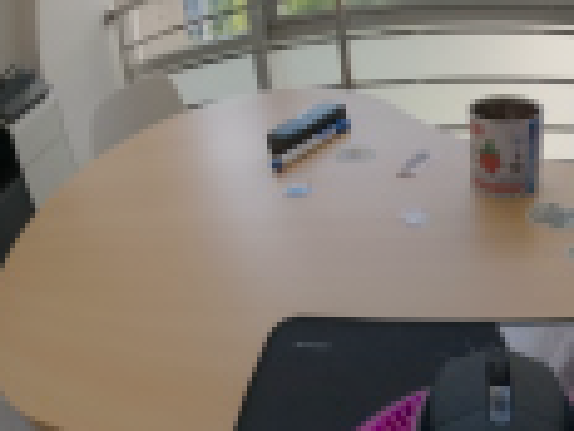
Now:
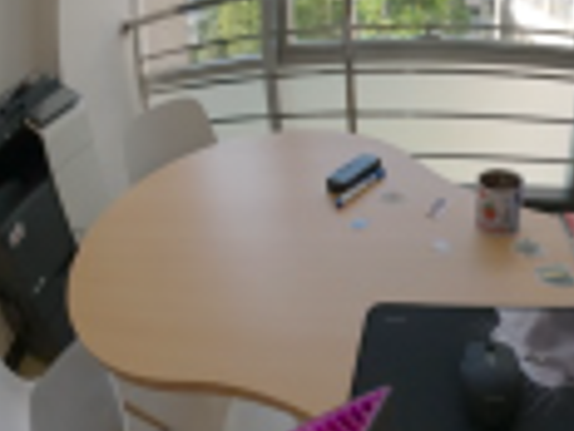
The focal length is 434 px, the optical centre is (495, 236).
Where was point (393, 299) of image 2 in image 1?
[322, 311]
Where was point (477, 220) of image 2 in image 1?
[473, 175]
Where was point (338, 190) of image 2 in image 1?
[280, 149]
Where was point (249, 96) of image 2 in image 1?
[238, 74]
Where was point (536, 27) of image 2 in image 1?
out of view
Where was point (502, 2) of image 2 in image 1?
out of view
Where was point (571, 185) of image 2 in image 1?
out of view
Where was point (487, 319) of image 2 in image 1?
[481, 346]
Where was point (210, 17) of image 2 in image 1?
out of view
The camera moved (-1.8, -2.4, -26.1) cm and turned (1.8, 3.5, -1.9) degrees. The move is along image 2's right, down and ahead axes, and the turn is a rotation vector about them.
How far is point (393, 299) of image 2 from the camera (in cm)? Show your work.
Match in image 1: (322, 311)
Lens distortion: too large to triangulate
Depth ≈ 55.9 cm
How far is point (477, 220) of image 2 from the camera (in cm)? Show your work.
Match in image 1: (473, 175)
Lens distortion: small
Without the rotation = (473, 175) rotated by (-1.8, -3.5, 1.9) degrees = (448, 187)
Parallax in y = 187 - 220 = -33 px
Pixels from centre = 187 - 236 = -49 px
Depth = (focal length · move down - pixels from centre · move ahead) / parallax = (434 · (-2.4) - (-49) · (-26.1)) / (-33) = (-1041.6 - 1278.9) / (-33) = -2320.5 / (-33) = 70.3 cm
